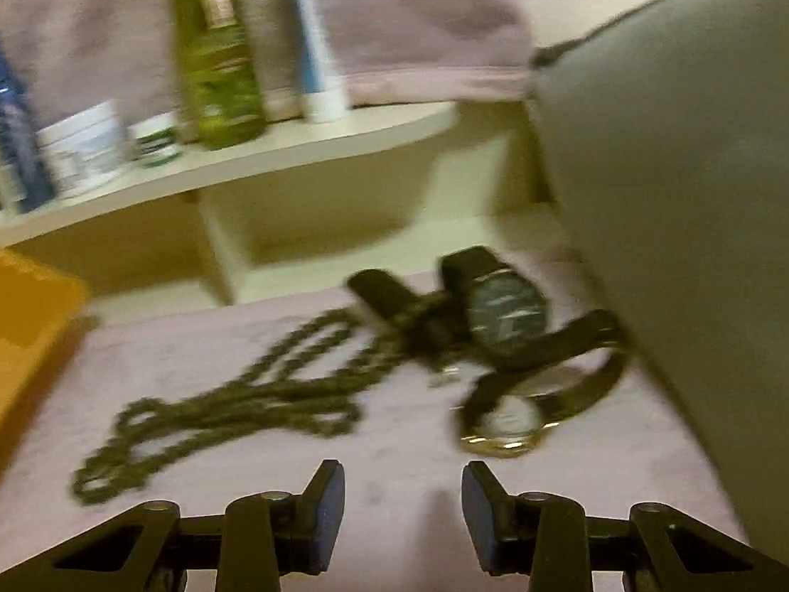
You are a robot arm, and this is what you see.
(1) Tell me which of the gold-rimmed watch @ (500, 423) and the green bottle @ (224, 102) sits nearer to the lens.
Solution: the gold-rimmed watch
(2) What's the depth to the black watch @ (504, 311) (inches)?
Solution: 10 inches
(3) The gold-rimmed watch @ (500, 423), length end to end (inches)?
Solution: 3 inches
